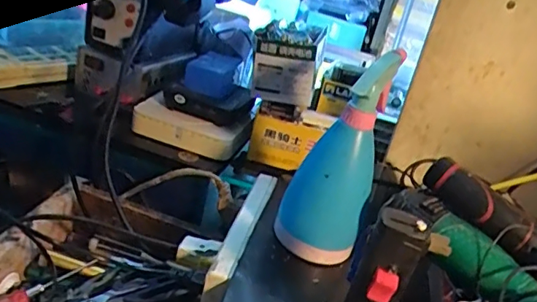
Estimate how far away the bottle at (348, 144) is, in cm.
49.2
